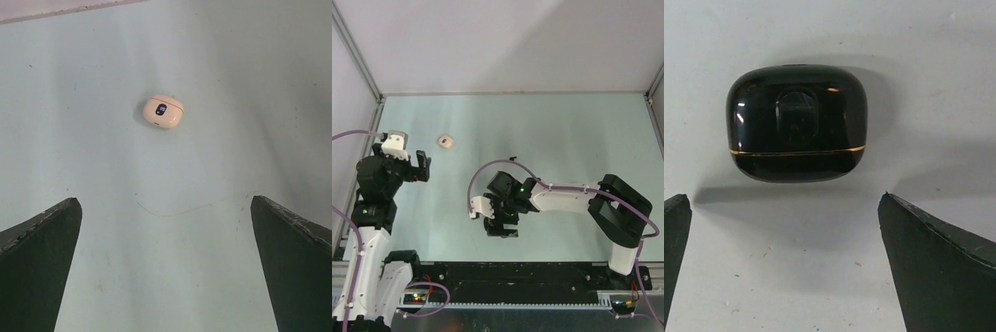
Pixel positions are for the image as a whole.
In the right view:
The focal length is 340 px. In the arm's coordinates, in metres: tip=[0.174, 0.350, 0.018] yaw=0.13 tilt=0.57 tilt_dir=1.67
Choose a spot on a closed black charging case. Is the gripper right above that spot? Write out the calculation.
Closed black charging case: pixel (797, 123)
Going straight down, the gripper lands at: (784, 196)
Error right in the image ≈ 0.004 m
Error up in the image ≈ 0.040 m
Image right, in the arm's axes = (cos(yaw), sin(yaw)) = (cos(0.13), sin(0.13)) = (0.992, 0.130)
Image up, in the arm's axes = (-sin(yaw), cos(yaw)) = (-0.130, 0.992)
Move = error right × image right + error up × image up = 0.004 × (0.992, 0.130) + 0.040 × (-0.130, 0.992) = (-0.001, 0.040) m
Goal = tip + move = (0.174, 0.350) + (-0.001, 0.040) = (0.173, 0.390) m
Length of the move = √((-0.001)² + 0.040²) = 0.040 m
Lined up (within 0.02 m)? 0.040 ≥ 0.02, so no
